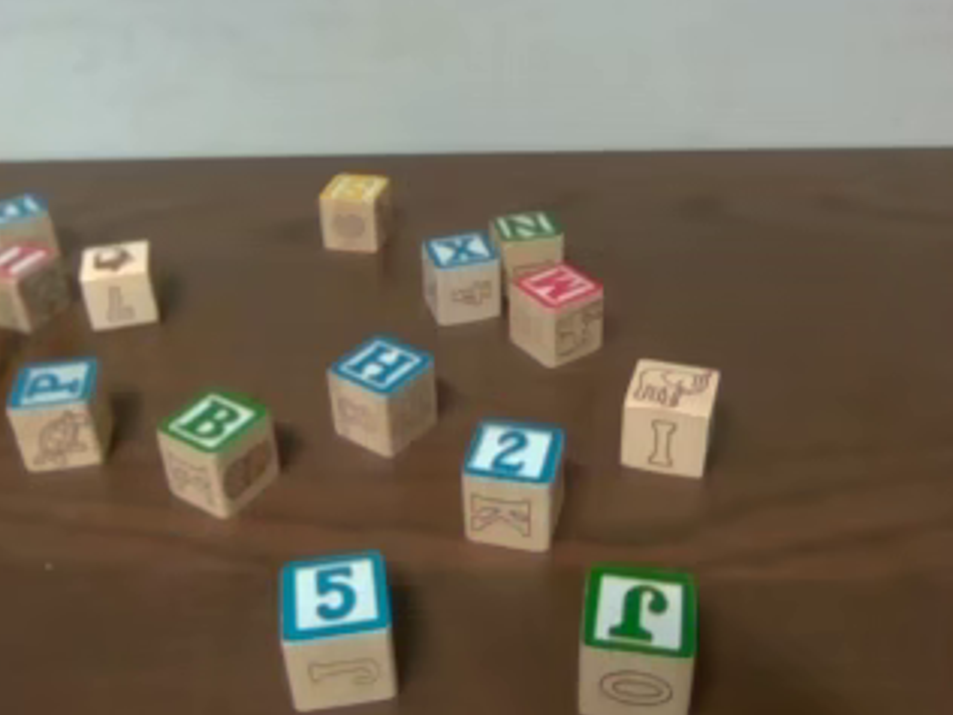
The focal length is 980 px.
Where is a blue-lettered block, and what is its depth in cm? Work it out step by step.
Pixel: (58, 402)
Edge pixels: (51, 363), (66, 465)
Size in the image = sqrt((66 - 51)^2 + (465 - 363)^2) = 103 px
Physical size ≈ 3.9 cm
Depth = focal length * physical size / size in the image = 980 * 3.9 / 103 = 37.1 cm
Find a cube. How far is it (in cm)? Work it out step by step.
Pixel: (381, 384)
Edge pixels: (376, 340), (390, 453)
Size in the image = sqrt((390 - 376)^2 + (453 - 340)^2) = 114 px
Physical size ≈ 4.4 cm
Depth = focal length * physical size / size in the image = 980 * 4.4 / 114 = 37.8 cm
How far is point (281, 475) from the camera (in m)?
0.366
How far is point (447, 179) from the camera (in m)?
0.586
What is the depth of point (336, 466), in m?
0.369
